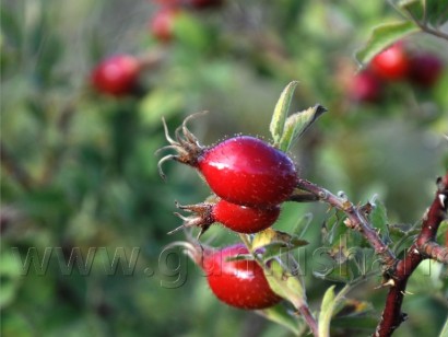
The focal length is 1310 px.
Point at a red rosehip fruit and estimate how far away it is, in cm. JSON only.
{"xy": [237, 167], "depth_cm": 25.5}
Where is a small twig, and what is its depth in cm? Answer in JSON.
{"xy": [353, 219], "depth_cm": 25.8}
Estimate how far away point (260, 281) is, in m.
0.284
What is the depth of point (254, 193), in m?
0.256
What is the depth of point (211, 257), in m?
0.290
